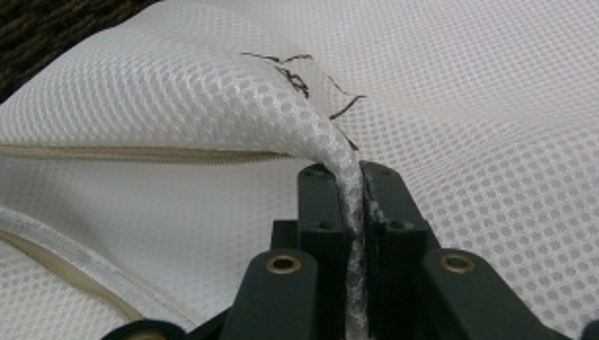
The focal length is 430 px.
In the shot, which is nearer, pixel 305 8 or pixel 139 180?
pixel 139 180

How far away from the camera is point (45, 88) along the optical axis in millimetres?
153

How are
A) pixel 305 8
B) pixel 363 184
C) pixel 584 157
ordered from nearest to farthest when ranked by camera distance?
pixel 363 184, pixel 584 157, pixel 305 8

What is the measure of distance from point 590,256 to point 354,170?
0.065m

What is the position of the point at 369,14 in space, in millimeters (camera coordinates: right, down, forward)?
(42, -92, 253)

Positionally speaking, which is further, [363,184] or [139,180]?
[139,180]

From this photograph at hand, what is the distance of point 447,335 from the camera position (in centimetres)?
6.2

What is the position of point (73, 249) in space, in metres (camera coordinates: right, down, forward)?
(-0.087, 0.031, 0.166)

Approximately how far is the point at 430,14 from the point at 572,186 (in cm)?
15.0

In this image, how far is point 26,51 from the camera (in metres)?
0.227

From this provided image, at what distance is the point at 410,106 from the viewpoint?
19.1cm

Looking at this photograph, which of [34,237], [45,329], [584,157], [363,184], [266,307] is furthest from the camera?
[34,237]

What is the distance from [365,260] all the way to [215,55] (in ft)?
0.254

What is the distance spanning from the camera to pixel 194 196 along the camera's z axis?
16.4 cm

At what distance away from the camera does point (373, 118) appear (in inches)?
7.30

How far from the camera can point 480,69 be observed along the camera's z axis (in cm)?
20.3

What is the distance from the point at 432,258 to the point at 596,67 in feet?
0.567

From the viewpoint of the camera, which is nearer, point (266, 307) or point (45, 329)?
point (266, 307)

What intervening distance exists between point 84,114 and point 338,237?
100 millimetres

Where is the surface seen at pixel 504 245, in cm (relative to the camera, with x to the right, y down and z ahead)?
(5.7, 2.1, 11.4)

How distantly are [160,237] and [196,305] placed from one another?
0.117 ft

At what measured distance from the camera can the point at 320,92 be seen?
0.658 feet

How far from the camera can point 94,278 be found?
0.516 ft
